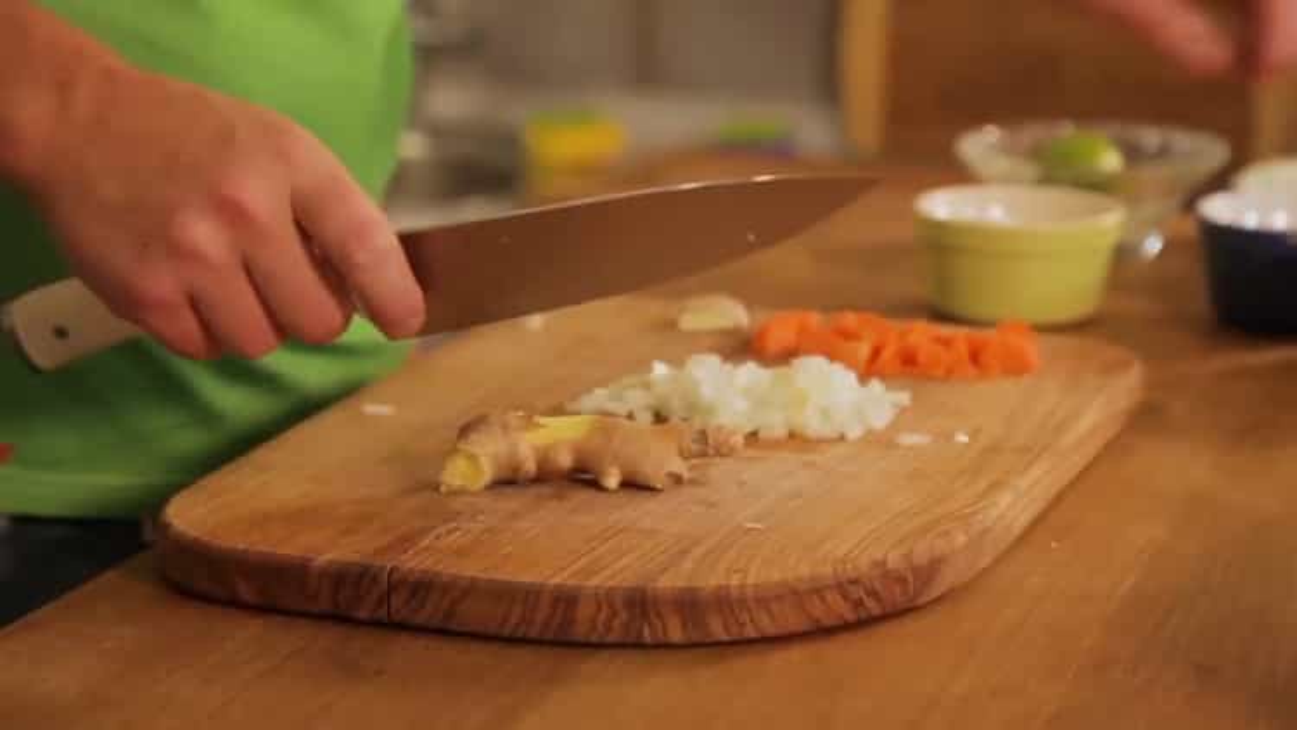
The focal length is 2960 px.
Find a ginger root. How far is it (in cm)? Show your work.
Location: (576, 450)
Opposite edges: (448, 457), (742, 443)
Size in the image = sqrt((742 - 448)**2 + (457 - 443)**2) = 294 px
Real size ~ 11.1 cm
Distance = focal length * real size / size in the image = 2960 * 11.1 / 294 = 111.8 cm
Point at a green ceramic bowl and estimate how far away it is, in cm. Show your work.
Location: (1019, 251)
Opposite edges: (926, 249), (1114, 251)
Size in the image = sqrt((1114 - 926)**2 + (251 - 249)**2) = 188 px
Real size ~ 8.8 cm
Distance = focal length * real size / size in the image = 2960 * 8.8 / 188 = 138.6 cm
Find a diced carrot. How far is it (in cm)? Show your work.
Location: (901, 345)
Opposite edges: (756, 334), (1040, 358)
Size in the image = sqrt((1040 - 756)**2 + (358 - 334)**2) = 285 px
Real size ~ 12.2 cm
Distance = focal length * real size / size in the image = 2960 * 12.2 / 285 = 126.7 cm
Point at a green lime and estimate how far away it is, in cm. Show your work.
Location: (1081, 160)
Opposite edges: (1036, 158), (1124, 161)
Size in the image = sqrt((1124 - 1036)**2 + (161 - 158)**2) = 88 px
Real size ~ 4.5 cm
Distance = focal length * real size / size in the image = 2960 * 4.5 / 88 = 151.4 cm
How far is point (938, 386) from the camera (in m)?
1.25
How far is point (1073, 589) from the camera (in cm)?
108.3
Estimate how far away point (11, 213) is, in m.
1.26
